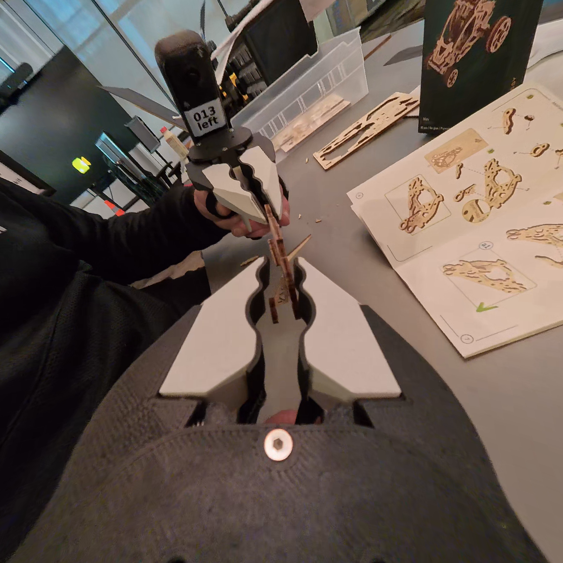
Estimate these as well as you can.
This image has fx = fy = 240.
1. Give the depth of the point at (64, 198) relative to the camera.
about 308.2 centimetres
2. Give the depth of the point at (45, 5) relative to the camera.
about 316.6 centimetres
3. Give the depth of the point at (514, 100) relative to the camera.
about 19.2 centimetres
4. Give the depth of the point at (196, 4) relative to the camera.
about 364.4 centimetres
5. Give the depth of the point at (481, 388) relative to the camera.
about 13.4 centimetres
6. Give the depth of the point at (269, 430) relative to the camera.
about 5.2 centimetres
